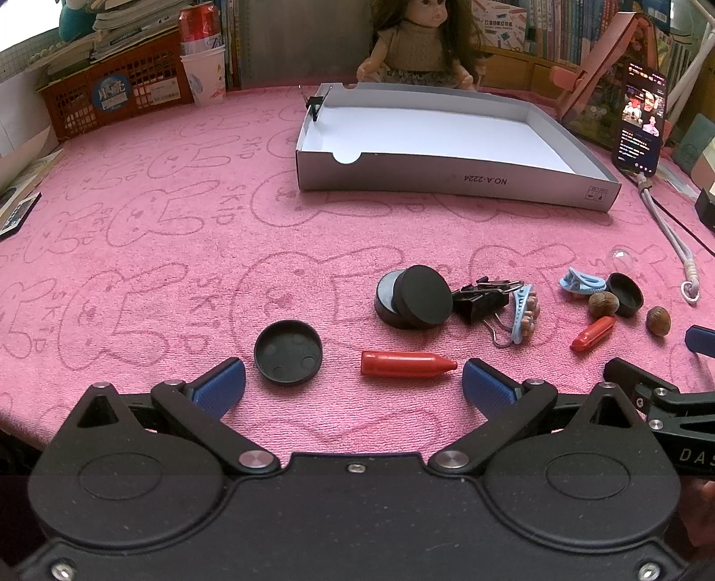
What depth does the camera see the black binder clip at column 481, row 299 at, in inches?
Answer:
6.6 inches
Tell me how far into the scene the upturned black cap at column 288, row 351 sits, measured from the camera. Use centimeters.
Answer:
15.9 centimeters
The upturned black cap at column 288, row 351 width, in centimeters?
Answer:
3.4 centimeters
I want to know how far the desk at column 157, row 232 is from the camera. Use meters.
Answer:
0.229 meters
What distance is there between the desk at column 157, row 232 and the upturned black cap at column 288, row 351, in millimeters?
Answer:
160 millimeters
